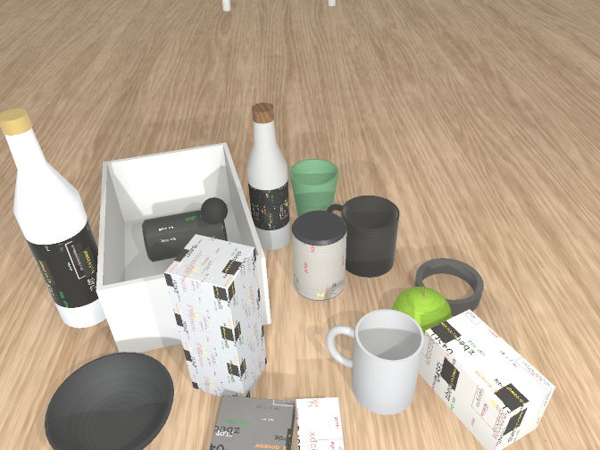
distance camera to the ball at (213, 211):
75.0 centimetres
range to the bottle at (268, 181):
74.6 centimetres
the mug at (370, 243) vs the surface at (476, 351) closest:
The surface at (476, 351)
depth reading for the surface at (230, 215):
89.5 centimetres
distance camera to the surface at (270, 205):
77.2 centimetres
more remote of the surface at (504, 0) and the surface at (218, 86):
The surface at (504, 0)
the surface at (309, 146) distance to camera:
108.1 centimetres
